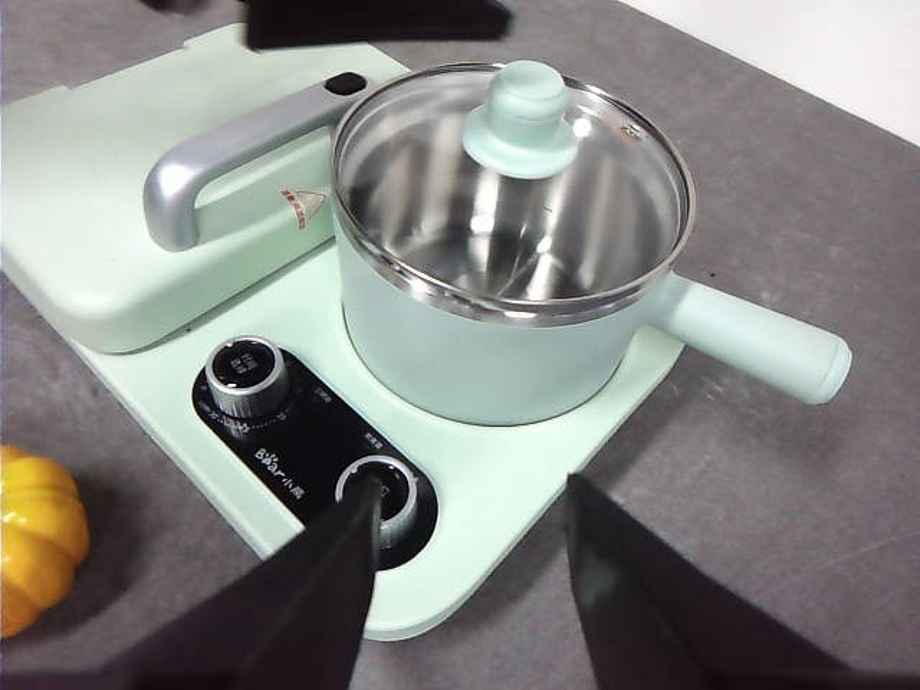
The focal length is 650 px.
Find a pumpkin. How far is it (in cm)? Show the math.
Position in the image: (46, 531)
Endpoints: (44, 457), (44, 608)
Span in pixels = 608 − 457 = 151 px
Real span ≈ 6.3 cm
Depth = focal length × real span / span in pixels = 650 × 6.3 / 151 = 27.1 cm
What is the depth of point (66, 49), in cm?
54.4
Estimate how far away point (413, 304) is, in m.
0.25
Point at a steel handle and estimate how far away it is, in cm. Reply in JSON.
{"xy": [247, 137], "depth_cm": 30.4}
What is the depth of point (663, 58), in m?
0.65
